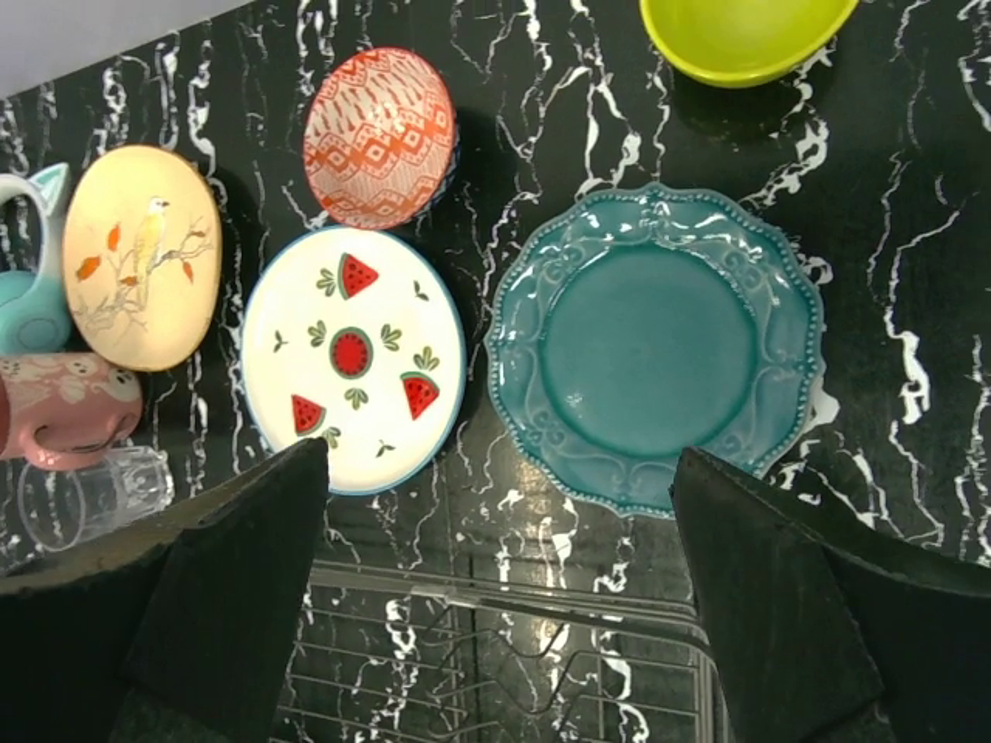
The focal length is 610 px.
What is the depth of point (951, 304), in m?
0.332
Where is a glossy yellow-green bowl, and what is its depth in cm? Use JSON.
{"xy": [723, 42], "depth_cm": 35.9}
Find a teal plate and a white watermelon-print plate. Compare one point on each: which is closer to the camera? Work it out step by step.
Teal plate: pixel (655, 332), depth ≈ 38.6 cm
White watermelon-print plate: pixel (352, 344), depth ≈ 47.4 cm
Depths: 38.6 < 47.4
Closer to the camera: teal plate
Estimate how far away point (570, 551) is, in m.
0.425
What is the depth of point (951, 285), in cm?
33.1
